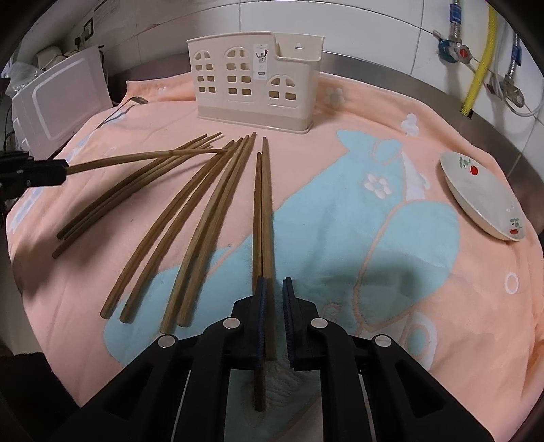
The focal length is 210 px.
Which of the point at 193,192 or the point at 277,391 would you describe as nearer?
the point at 277,391

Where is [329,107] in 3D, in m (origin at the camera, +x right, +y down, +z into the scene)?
(0.105, -0.225, 0.322)

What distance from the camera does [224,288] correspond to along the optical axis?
13.6cm

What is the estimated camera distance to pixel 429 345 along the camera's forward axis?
0.340 ft

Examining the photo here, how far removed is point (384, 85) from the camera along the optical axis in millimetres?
254

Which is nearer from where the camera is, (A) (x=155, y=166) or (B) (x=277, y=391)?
(B) (x=277, y=391)

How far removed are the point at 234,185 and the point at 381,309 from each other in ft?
0.542

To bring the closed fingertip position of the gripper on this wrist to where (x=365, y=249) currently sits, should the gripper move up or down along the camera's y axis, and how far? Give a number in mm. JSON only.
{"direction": "up", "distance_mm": 22}

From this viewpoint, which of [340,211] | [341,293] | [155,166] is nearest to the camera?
[341,293]

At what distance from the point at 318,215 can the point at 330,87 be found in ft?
0.892

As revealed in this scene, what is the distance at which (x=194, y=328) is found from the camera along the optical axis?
0.387 ft

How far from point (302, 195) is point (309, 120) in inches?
5.71

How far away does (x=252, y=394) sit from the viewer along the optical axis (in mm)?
94

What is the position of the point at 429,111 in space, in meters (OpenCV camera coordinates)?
(0.271, -0.206, 0.237)

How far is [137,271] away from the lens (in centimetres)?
13.8

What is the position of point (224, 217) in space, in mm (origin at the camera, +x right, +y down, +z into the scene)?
(-39, -12, 173)

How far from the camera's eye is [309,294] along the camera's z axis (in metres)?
0.133

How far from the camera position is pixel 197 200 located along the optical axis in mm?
184

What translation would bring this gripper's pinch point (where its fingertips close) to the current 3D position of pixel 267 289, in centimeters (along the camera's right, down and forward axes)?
(-0.4, 0.1, 0.3)

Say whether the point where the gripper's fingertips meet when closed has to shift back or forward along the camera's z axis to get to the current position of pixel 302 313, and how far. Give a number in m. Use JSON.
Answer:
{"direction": "back", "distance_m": 0.038}

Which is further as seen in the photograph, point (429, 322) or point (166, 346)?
point (429, 322)

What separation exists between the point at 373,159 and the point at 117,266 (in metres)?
0.306

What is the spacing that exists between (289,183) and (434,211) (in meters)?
0.173

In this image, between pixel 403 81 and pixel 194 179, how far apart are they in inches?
14.33

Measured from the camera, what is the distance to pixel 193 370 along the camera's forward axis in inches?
2.09

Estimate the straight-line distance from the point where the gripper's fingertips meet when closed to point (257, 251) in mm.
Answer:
33

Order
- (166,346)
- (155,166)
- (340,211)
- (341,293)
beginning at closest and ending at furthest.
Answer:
1. (166,346)
2. (341,293)
3. (340,211)
4. (155,166)
